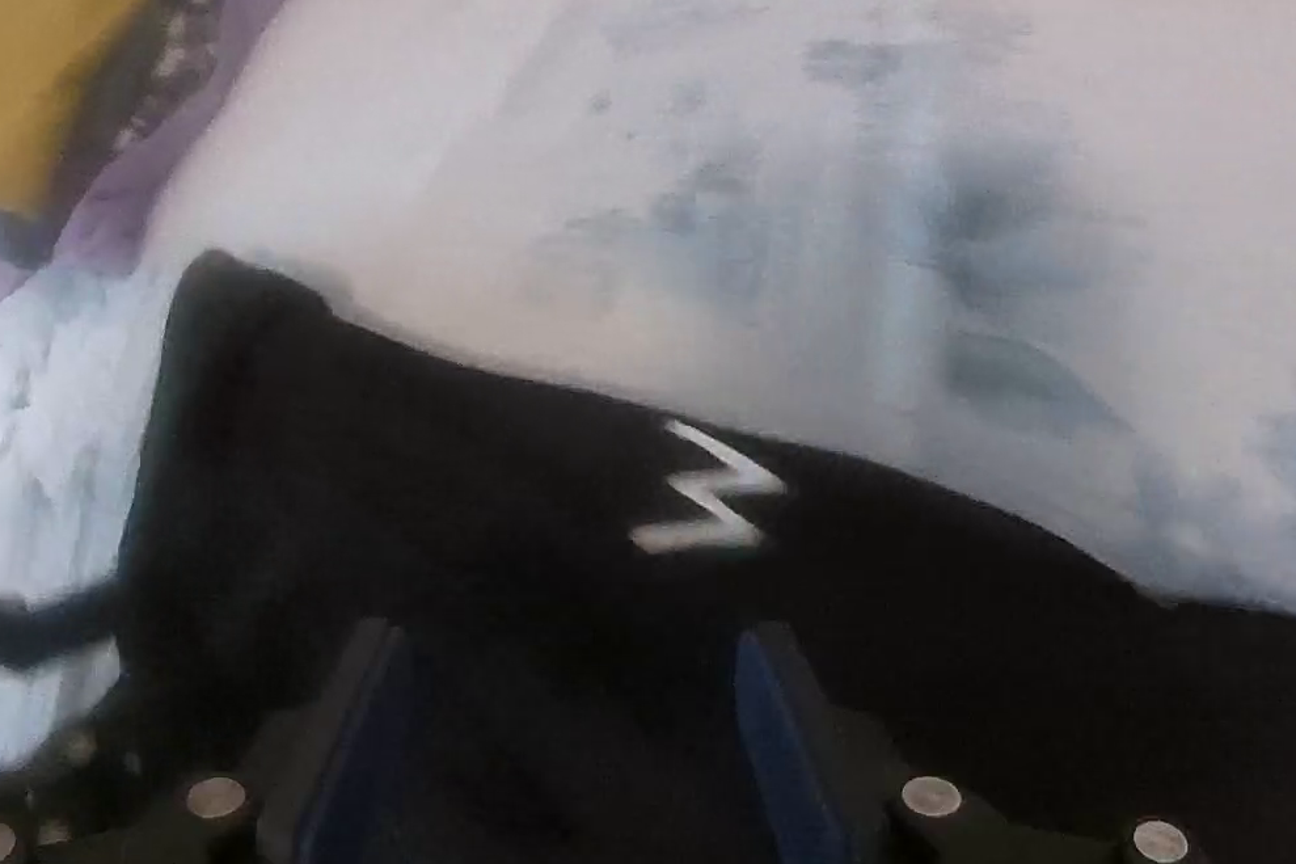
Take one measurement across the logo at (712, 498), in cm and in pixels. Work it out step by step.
Real size ≈ 2.1 cm
Edges: (695, 550), (729, 448)
Apparent size = √((729 − 695)² + (550 − 448)²) = 108 px
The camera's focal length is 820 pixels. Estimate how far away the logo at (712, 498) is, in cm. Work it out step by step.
Depth = focal length × real size ÷ apparent size = 820 × 2.1 ÷ 108 = 15.9 cm
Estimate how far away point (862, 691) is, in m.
0.129
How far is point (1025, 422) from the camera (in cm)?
14.0
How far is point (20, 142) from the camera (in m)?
0.283
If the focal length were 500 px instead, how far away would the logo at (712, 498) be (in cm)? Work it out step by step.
Depth = focal length × real size ÷ apparent size = 500 × 2.1 ÷ 108 = 9.7 cm
